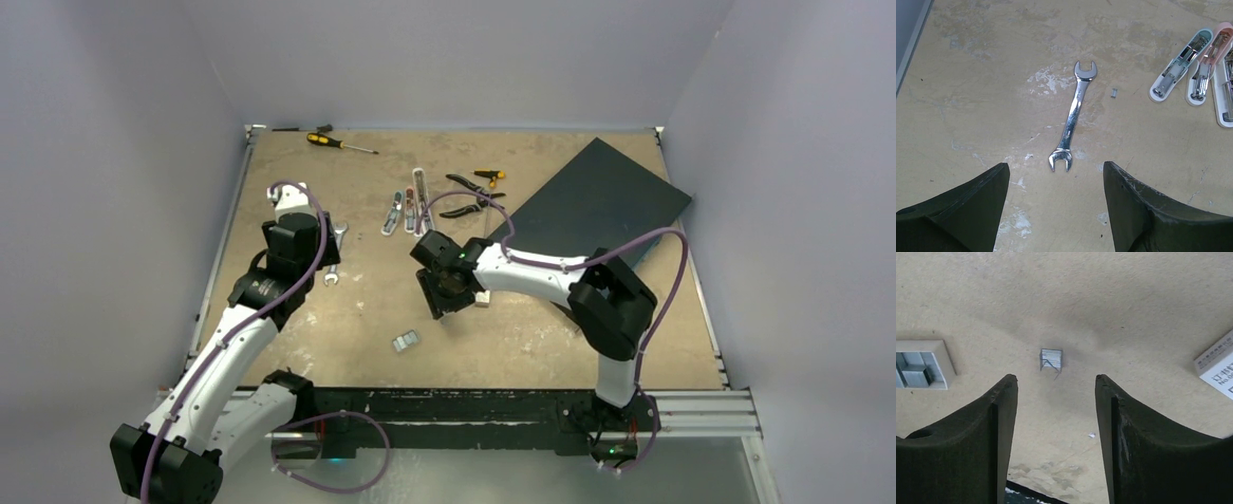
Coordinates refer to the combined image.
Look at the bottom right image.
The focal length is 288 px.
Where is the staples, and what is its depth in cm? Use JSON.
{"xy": [1051, 359], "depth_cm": 17.3}
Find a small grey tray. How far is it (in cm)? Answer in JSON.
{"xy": [904, 369], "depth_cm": 17.9}
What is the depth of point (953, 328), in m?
0.171
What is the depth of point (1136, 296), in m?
0.145
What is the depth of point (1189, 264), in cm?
13.3
